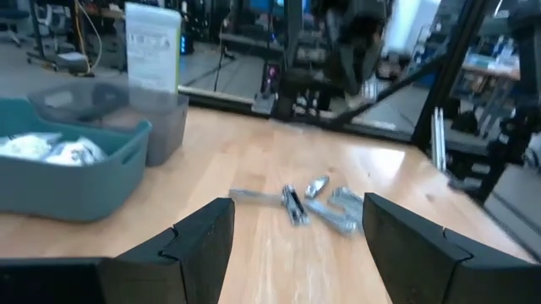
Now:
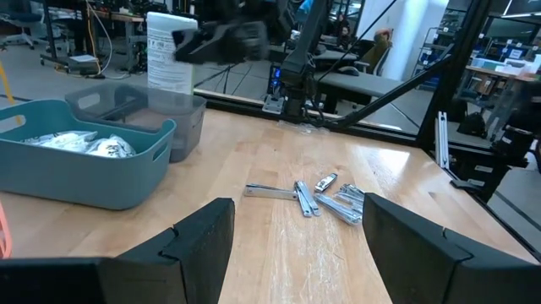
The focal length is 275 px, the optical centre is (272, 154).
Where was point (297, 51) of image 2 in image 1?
[289, 47]
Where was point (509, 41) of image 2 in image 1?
[500, 40]
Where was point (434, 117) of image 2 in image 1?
[430, 116]
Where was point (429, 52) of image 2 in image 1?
[423, 50]
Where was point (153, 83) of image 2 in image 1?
[134, 80]
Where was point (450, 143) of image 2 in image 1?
[446, 142]
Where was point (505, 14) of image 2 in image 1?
[496, 15]
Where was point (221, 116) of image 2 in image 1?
[208, 116]
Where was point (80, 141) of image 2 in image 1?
[42, 144]
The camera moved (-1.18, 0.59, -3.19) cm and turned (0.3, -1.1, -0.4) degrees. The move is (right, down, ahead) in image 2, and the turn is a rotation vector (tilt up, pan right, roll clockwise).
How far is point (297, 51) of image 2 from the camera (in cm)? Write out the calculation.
Same point in image 1: (289, 47)
Lens distortion: small
With the camera's turn undone = (289, 47) rotated by (-0.3, 1.1, 0.4) degrees = (295, 49)
Disparity in x = 295 - 297 = -2 px, too small to triangulate
Estimated depth ~ 68.2 cm
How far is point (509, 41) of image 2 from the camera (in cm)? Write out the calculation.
Same point in image 1: (500, 40)
Lens distortion: small
With the camera's turn undone = (500, 40) rotated by (-0.3, 1.1, 0.4) degrees = (509, 41)
Disparity in x = 509 - 509 = 0 px, too small to triangulate
Estimated depth ~ 366.2 cm
